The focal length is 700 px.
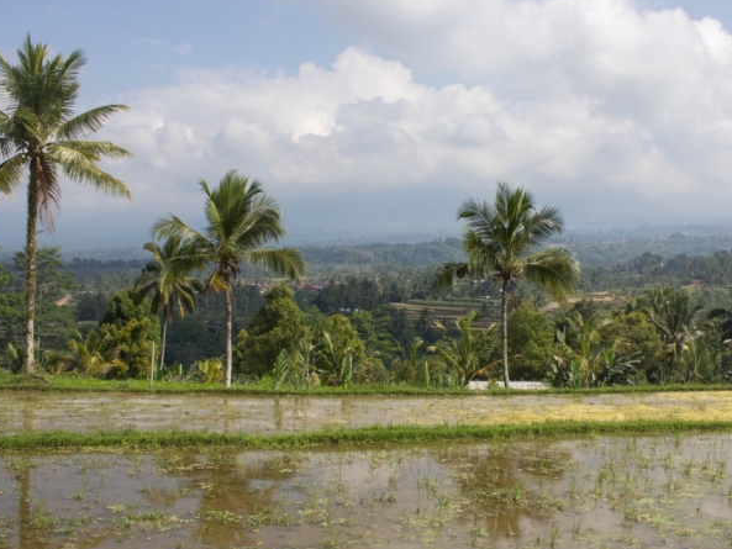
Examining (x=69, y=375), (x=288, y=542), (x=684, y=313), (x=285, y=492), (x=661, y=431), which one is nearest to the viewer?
(x=288, y=542)

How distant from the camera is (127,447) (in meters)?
10.1

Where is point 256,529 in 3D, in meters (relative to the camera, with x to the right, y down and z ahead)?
(-1.04, 2.43, 6.73)

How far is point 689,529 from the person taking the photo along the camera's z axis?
690 centimetres

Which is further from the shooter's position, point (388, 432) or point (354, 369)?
point (354, 369)

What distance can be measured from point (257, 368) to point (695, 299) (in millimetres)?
57047

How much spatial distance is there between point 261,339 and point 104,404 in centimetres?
1464

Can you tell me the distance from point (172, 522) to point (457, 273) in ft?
39.9

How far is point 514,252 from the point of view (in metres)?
17.4

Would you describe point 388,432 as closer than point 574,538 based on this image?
No

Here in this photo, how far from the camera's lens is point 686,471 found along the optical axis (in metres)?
9.18

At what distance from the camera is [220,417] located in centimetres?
1250

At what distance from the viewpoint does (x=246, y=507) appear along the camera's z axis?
24.3 feet

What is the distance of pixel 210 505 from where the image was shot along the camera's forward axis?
7465 mm

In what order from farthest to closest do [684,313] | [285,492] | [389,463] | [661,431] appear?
1. [684,313]
2. [661,431]
3. [389,463]
4. [285,492]

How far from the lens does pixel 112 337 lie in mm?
28592

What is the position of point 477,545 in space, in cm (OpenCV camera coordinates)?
(102, 249, 641)

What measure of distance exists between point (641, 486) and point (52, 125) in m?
14.3

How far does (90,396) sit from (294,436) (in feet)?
19.8

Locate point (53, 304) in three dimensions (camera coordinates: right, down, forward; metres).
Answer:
(-19.36, 1.85, 44.61)

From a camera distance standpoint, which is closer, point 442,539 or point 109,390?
point 442,539

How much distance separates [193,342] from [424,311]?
72.8 ft

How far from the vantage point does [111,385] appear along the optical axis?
1602cm
